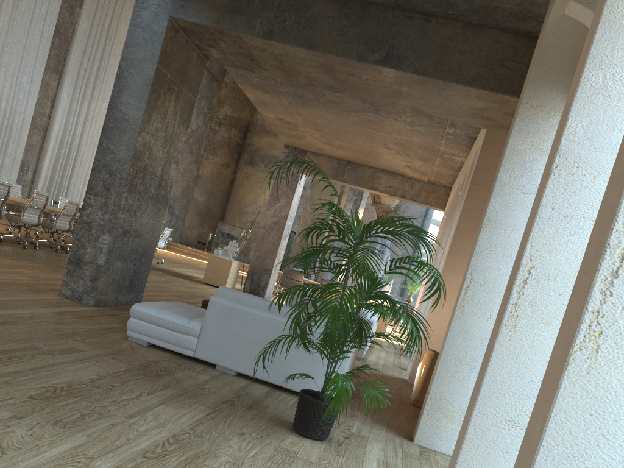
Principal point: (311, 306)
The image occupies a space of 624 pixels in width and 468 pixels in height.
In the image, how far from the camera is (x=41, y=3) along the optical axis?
14.7m

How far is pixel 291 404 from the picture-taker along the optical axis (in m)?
4.36

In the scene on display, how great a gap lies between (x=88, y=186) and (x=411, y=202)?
28.8 ft

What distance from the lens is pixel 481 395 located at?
2.33m

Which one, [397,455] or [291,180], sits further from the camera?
[291,180]

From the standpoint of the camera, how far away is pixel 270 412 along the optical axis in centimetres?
397

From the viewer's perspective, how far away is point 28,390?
3031 mm

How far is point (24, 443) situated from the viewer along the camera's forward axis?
2.40 meters

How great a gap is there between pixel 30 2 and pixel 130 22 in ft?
37.3

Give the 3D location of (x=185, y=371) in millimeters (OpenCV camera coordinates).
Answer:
(-1045, 537, 4425)

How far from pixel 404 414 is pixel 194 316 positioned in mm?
2232

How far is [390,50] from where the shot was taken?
5.39 metres

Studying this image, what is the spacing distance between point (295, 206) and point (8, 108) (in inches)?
331

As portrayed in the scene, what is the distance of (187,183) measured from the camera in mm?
27211

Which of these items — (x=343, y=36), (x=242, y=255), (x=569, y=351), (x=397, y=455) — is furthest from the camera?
(x=242, y=255)

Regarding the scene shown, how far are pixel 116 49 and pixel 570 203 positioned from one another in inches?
779

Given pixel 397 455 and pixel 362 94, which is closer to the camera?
pixel 397 455

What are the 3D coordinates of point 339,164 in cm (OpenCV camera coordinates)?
(67, -350, 1318)

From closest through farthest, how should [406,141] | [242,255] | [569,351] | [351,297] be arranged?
[569,351] < [351,297] < [406,141] < [242,255]

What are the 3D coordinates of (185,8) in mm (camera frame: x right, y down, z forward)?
(-1352, -3183, 5728)

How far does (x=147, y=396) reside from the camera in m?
3.53

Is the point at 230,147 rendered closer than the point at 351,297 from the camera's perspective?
No

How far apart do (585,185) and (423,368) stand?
368cm
